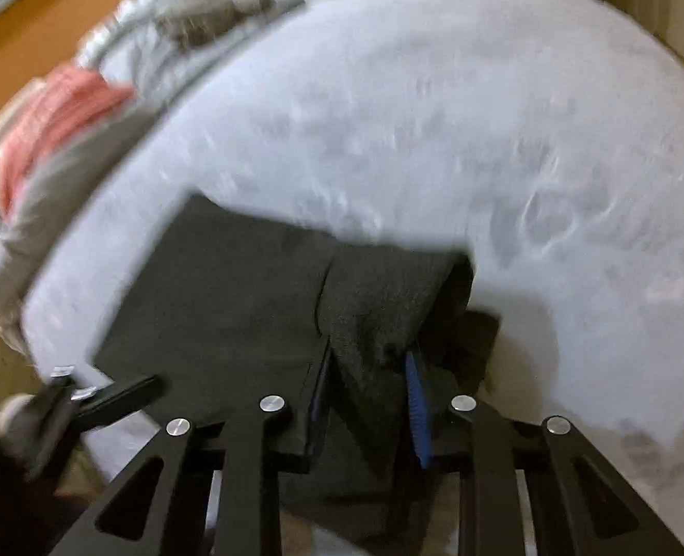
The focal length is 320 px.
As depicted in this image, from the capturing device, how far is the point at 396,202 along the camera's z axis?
0.25m

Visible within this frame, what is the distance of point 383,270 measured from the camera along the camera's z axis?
0.15m

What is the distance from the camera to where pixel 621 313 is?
0.14 metres

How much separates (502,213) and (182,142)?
0.54 meters

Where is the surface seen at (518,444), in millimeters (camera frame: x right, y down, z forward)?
(42, 41, 61)

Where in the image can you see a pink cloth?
(59,117)

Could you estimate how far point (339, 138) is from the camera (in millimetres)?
325

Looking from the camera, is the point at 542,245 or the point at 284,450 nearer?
the point at 284,450

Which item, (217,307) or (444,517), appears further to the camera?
(217,307)

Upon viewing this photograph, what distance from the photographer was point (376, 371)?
118mm

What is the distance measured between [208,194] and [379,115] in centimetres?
22.2

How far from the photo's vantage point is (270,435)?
0.228 feet

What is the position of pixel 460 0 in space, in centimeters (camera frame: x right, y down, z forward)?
(32.2, -79.6, 59.8)

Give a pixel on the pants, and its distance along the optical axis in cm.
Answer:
(379, 318), 12.9 cm

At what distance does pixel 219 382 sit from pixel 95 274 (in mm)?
343

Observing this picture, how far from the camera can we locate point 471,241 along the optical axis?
0.21 metres

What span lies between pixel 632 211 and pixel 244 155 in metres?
0.43

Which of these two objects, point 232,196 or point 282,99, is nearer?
point 232,196

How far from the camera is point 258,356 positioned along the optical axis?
17.9 cm
